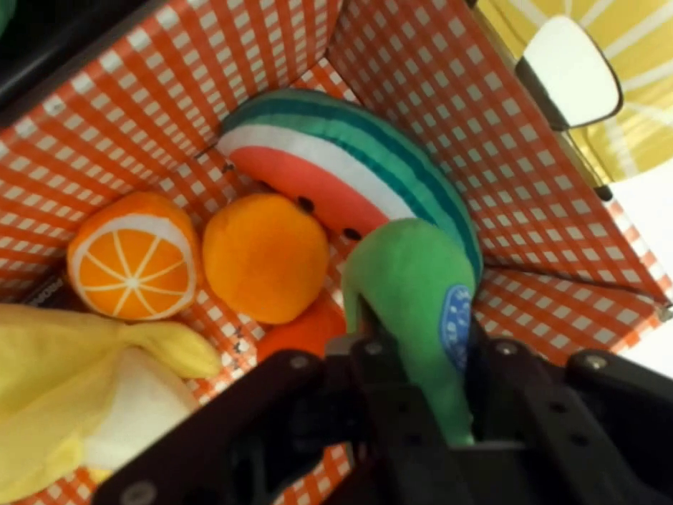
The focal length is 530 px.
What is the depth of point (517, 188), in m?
0.202
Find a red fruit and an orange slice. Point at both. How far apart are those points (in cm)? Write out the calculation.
Red fruit: at (308, 333), depth ≈ 22.4 cm
Orange slice: at (132, 269), depth ≈ 20.9 cm
Offset in the image plane ≈ 7.5 cm
Depth offset = 22.4 - 20.9 = 1.5 cm
Total distance = √(offset in the image plane² + depth offset²) = √(7.5² + 1.5²) = 7.6 cm
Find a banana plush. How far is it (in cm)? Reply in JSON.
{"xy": [6, 365], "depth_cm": 18.5}
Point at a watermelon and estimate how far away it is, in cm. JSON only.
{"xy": [343, 157], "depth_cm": 19.7}
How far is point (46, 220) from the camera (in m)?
0.202
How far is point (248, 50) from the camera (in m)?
0.194
